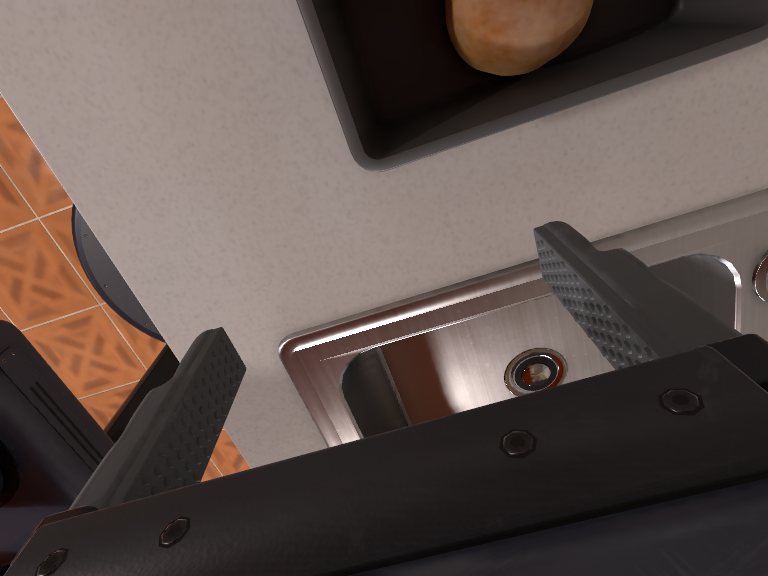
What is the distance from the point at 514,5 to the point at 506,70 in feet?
0.138

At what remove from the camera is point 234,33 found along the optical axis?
0.298 metres

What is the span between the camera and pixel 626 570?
4.1 cm

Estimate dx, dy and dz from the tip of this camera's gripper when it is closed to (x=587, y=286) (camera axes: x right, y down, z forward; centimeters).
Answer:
(5.1, -0.6, -4.7)

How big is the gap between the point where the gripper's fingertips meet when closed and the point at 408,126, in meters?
0.187

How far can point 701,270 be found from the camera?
1.421 ft

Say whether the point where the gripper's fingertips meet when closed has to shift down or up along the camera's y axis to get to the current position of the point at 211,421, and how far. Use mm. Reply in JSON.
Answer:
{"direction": "down", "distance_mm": 35}

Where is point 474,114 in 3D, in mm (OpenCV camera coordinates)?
(57, -108, 279)

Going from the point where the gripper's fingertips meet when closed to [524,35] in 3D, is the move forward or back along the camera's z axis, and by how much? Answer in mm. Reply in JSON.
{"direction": "forward", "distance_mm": 99}

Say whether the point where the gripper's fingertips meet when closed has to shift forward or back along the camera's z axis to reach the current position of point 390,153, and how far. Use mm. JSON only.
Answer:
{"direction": "forward", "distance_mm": 115}

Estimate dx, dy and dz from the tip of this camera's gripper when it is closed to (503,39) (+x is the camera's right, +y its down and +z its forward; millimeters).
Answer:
(71, -149, 103)

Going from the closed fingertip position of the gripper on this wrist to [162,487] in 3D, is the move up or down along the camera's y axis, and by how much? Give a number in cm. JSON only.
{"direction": "down", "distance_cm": 4.3}

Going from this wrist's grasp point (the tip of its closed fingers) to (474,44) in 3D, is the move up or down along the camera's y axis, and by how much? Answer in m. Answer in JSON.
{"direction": "up", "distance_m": 0.152}

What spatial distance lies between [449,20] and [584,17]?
0.256 feet

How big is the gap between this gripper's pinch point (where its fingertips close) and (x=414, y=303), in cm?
23.5

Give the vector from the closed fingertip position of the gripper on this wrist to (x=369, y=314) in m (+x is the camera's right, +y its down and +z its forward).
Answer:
(-0.011, 0.018, 0.238)

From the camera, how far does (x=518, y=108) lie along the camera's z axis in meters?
0.262

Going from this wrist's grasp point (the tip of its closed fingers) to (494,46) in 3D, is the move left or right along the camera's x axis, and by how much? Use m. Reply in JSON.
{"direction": "right", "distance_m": 0.067}

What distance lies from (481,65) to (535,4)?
0.047m

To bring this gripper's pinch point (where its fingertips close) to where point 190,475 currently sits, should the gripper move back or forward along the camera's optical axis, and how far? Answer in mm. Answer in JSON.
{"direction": "back", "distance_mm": 38}
